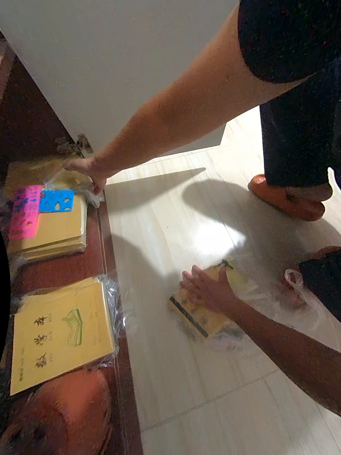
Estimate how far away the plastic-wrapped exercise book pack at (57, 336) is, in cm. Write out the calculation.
Edge pixels: (106, 277), (11, 396)
True span ≈ 31.7 cm
Span in the image = √((106 - 11)² + (396 - 277)²) = 152 px
Focal length ≈ 150 px
Depth = focal length · true span / span in the image = 150 · 31.7 / 152 = 31.3 cm
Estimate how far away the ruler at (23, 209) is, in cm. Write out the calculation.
Edge pixels: (27, 186), (22, 239)
True span ≈ 14.4 cm
Span in the image = √((27 - 22)² + (239 - 186)²) = 53 px
Depth = focal length · true span / span in the image = 150 · 14.4 / 53 = 40.8 cm
